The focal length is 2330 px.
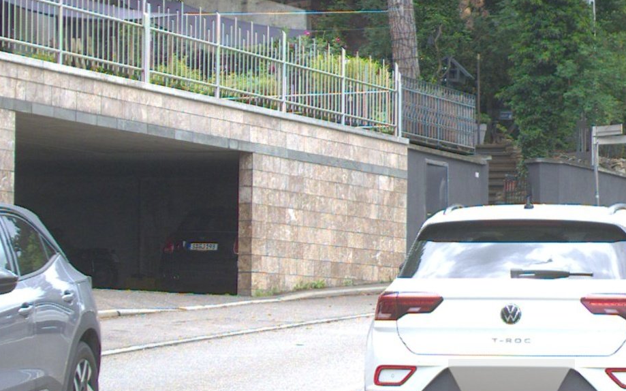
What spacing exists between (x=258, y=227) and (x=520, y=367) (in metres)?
23.0

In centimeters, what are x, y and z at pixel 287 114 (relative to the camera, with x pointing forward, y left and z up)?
(3558, 39, 121)

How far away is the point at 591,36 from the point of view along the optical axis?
46.0m

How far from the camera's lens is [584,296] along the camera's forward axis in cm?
1223

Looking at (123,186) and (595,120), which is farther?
(595,120)

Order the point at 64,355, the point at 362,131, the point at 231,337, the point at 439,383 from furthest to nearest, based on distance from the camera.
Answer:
the point at 362,131 > the point at 231,337 > the point at 64,355 > the point at 439,383

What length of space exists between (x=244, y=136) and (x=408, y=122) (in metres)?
6.33

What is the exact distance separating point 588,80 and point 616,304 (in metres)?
34.2

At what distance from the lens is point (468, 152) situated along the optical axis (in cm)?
4186

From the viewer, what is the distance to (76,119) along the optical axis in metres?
31.0

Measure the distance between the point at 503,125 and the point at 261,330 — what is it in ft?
82.5

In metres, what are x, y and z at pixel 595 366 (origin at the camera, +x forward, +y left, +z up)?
(12.21, -1.48, -0.89)

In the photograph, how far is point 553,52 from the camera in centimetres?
4606

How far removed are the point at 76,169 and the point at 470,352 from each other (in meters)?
29.8

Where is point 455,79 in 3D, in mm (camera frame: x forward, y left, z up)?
(46371, -2824, 2289)

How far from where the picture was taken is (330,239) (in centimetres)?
3675

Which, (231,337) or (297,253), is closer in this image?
(231,337)

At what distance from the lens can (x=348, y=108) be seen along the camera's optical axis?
124 feet

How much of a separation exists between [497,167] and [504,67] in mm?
10602

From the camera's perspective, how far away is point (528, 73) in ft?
153

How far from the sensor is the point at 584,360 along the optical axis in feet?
40.1

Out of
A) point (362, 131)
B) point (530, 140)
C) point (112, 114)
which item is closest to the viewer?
point (112, 114)

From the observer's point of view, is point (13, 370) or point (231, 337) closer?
point (13, 370)
